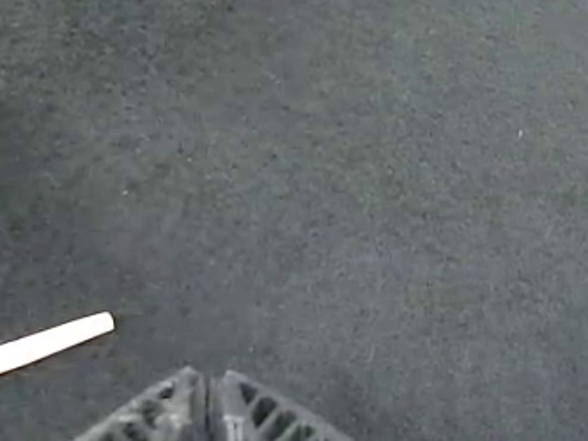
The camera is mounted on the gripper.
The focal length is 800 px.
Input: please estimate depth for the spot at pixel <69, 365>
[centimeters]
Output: 17.6 cm
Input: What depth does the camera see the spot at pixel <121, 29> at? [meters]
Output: 0.227 m
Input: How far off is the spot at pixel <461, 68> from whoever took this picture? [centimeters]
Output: 24.8 cm
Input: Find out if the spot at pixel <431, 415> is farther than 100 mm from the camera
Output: Yes
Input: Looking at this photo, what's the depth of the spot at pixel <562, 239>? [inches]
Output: 8.8 in
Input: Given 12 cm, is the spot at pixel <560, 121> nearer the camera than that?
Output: No
